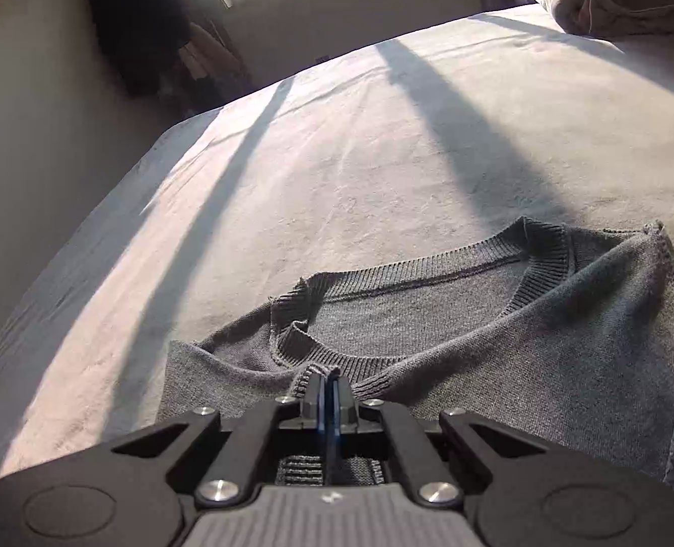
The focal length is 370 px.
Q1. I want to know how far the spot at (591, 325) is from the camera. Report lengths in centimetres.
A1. Around 14.6 centimetres.

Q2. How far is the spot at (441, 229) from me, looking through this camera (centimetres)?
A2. Somewhere near 25.6 centimetres.

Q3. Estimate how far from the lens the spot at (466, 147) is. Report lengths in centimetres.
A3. 32.4 centimetres or so.

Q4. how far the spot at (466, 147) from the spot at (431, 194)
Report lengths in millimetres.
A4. Just about 79 millimetres.

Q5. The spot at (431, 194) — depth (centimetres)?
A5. Roughly 29.1 centimetres from the viewpoint.

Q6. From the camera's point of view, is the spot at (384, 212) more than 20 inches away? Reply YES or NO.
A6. NO

